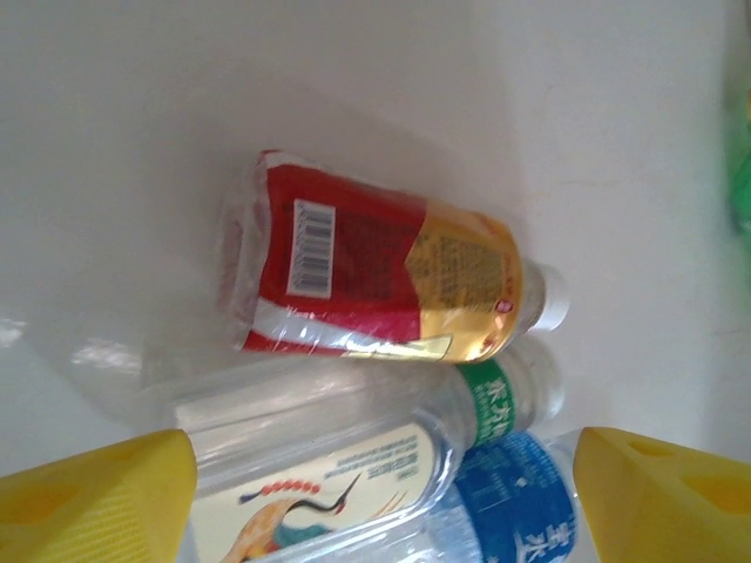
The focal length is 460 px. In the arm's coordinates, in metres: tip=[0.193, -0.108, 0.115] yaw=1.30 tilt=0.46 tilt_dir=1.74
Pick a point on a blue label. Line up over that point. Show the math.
Blue label: pixel (509, 483)
Spot straight below the gripper: (278, 311)
Gap right in the image ≈ 0.078 m
Gap up in the image ≈ -0.070 m
Image right, in the arm's axes = (cos(yaw), sin(yaw)) = (cos(1.30), sin(1.30)) = (0.267, 0.964)
Image up, in the arm's axes = (-sin(yaw), cos(yaw)) = (-0.964, 0.267)
Move = gap right × image right + gap up × image up = 0.078 × (0.267, 0.964) + (-0.070) × (-0.964, 0.267) = (0.088, 0.057) m
Target = tip + move = (0.193, -0.108) + (0.088, 0.057) = (0.281, -0.051) m
Distance to move = √(0.088² + 0.057²) = 0.105 m
Already lined up (within 0.02 m)? 0.105 ≥ 0.02, so no
